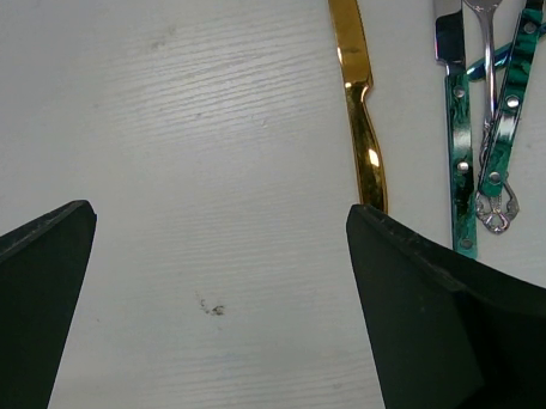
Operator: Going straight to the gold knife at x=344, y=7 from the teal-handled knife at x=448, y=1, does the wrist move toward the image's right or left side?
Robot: left
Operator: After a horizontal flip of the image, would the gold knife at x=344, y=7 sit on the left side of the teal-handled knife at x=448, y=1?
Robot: no
